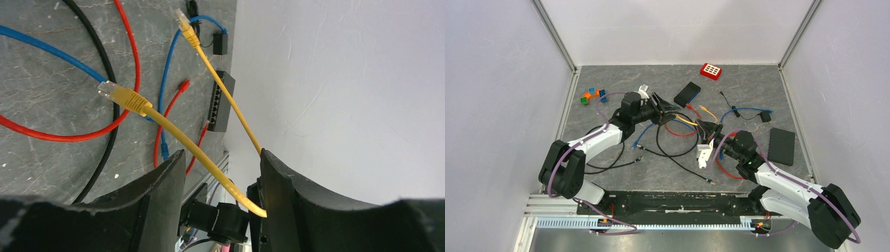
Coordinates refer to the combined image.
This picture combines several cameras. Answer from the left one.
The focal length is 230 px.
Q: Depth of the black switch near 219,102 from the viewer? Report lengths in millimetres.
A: Approx. 589 millimetres.
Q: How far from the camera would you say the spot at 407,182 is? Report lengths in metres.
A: Approx. 0.681 metres.
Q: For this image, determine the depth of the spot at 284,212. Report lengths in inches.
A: Approx. 3.4 inches.
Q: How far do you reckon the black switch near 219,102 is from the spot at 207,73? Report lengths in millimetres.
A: Approx. 85 millimetres.
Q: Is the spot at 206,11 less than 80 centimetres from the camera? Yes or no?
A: Yes.
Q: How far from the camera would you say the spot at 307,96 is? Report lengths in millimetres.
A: Approx. 693 millimetres.
